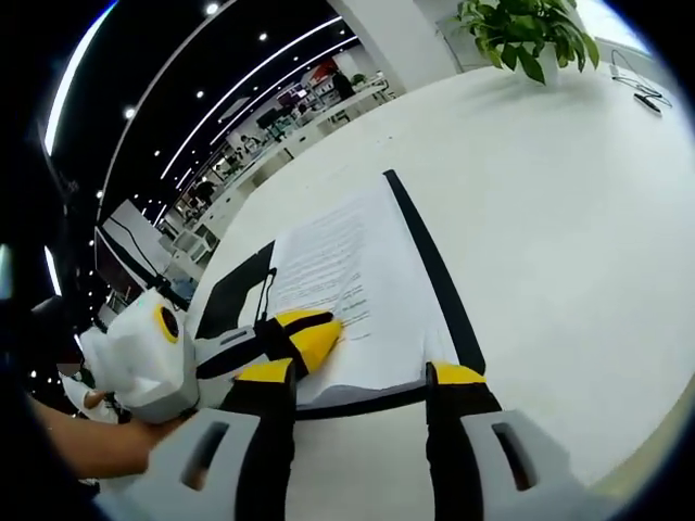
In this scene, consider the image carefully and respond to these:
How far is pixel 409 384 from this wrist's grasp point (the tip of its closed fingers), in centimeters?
3.2

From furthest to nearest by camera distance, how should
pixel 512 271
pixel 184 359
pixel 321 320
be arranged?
pixel 321 320 > pixel 512 271 > pixel 184 359

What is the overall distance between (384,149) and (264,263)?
32.5cm

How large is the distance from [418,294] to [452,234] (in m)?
0.07

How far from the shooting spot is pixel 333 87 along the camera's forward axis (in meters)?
3.37

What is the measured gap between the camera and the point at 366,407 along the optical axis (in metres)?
0.14

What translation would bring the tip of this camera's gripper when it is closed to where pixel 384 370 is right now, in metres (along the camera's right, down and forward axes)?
(0.015, 0.007, 0.013)

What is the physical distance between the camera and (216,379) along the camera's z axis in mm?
125

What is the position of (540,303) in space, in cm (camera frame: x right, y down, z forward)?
(12.2, 2.5, 11.5)

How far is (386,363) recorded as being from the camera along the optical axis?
0.14m

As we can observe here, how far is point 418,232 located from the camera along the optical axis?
21.9cm

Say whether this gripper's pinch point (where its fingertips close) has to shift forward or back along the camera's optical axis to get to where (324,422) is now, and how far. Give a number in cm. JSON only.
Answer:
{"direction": "forward", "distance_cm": 2.1}

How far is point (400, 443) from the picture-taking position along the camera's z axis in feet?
0.36

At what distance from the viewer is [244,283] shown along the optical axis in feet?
1.25

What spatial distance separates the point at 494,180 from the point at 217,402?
314 mm

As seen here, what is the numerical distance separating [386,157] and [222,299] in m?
0.43

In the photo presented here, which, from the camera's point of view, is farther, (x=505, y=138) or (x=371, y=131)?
(x=371, y=131)

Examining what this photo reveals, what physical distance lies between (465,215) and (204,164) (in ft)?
21.17

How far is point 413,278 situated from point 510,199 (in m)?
0.13

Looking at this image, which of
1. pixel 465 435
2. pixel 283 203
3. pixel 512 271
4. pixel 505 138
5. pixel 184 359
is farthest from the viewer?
pixel 283 203

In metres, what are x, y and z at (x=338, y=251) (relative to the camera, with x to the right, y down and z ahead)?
(-0.021, -0.017, 0.260)

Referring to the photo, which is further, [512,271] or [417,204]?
[417,204]

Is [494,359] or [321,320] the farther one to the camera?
[321,320]

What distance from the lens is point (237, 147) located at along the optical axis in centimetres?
486.2

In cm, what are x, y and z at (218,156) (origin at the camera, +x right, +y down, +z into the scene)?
(-356.1, -282.6, 467.5)

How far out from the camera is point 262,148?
4858 millimetres

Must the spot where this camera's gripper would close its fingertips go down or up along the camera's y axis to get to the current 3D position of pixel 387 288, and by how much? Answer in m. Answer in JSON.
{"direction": "up", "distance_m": 0.044}
